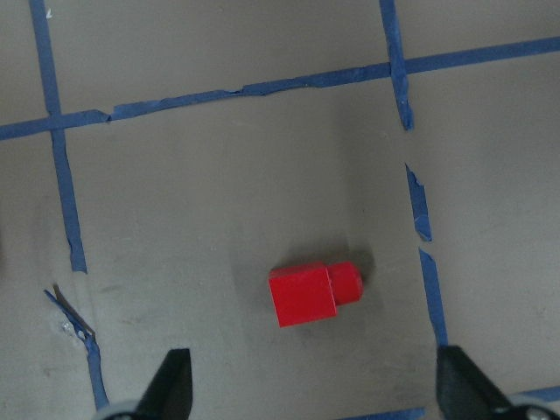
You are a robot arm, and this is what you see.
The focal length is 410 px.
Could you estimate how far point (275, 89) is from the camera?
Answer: Roughly 272 millimeters.
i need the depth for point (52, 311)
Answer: Roughly 281 millimeters.
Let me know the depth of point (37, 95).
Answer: Roughly 274 millimeters.
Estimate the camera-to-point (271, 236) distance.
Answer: Roughly 276 millimeters.
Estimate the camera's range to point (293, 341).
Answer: Roughly 279 millimeters.
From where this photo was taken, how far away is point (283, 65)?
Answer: Roughly 271 millimeters.
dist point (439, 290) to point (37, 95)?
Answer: Roughly 304 millimeters.
